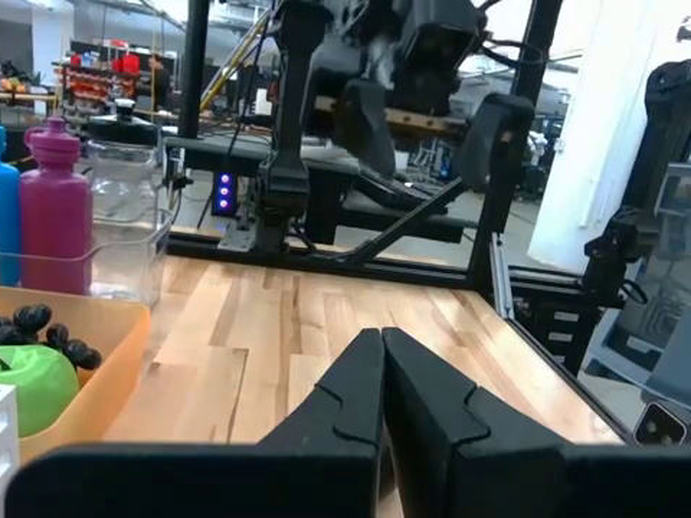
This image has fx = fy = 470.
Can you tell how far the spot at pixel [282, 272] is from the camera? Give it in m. 0.747 m.
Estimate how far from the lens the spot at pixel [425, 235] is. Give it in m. 1.001 m.
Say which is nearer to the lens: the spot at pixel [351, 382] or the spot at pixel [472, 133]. The spot at pixel [351, 382].
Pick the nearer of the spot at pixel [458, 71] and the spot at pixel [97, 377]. The spot at pixel [97, 377].
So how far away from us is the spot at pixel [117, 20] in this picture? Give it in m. 4.640 m.
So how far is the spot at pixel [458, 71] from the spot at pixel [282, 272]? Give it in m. 0.448 m.
